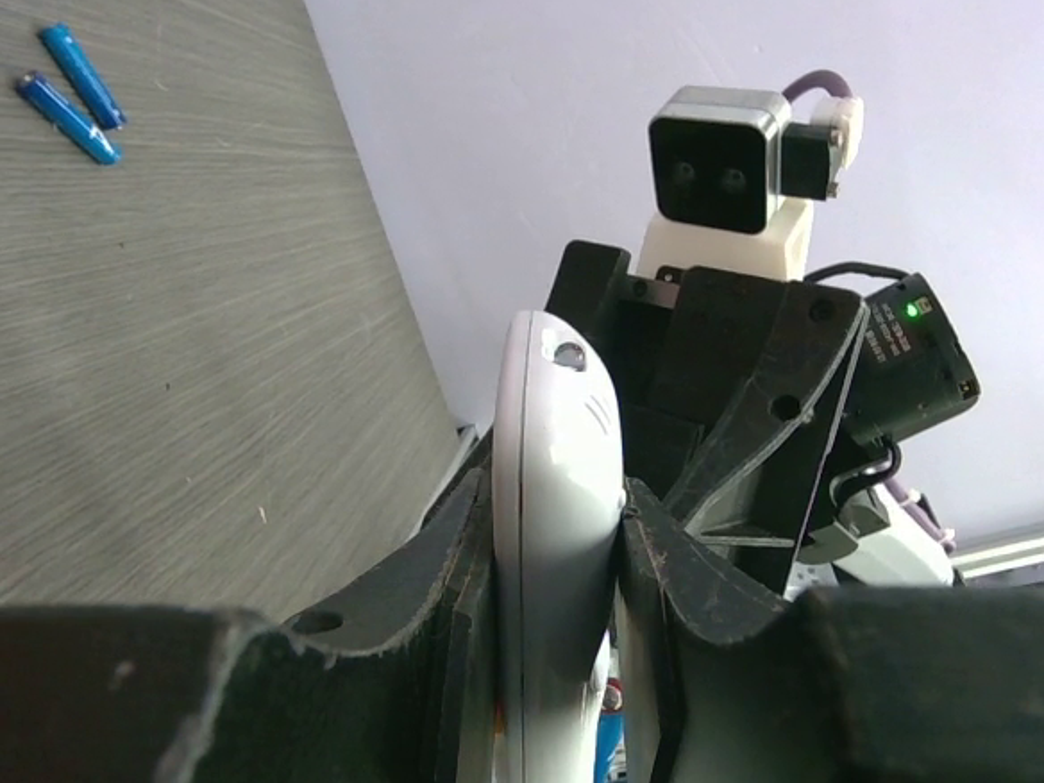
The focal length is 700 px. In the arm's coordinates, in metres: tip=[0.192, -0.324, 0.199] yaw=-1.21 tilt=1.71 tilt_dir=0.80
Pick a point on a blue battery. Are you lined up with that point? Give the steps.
Blue battery: at (58, 38)
Going straight down, the gripper lands: left of the image
Gap right in the image ≈ -0.161 m (measured in the arm's xy plane; from this camera angle, the point appears right of the landing spot)
Gap up in the image ≈ 0.204 m
Image right, in the arm's axes = (cos(yaw), sin(yaw)) = (cos(-1.21), sin(-1.21)) = (0.353, -0.936)
Image up, in the arm's axes = (-sin(yaw), cos(yaw)) = (0.936, 0.353)
Move = gap right × image right + gap up × image up = -0.161 × (0.353, -0.936) + 0.204 × (0.936, 0.353) = (0.134, 0.223) m
Target = tip + move = (0.192, -0.324) + (0.134, 0.223) = (0.326, -0.101) m
Distance to move = √(0.134² + 0.223²) = 0.260 m
Lined up (within 0.02 m)? 0.260 ≥ 0.02, so no
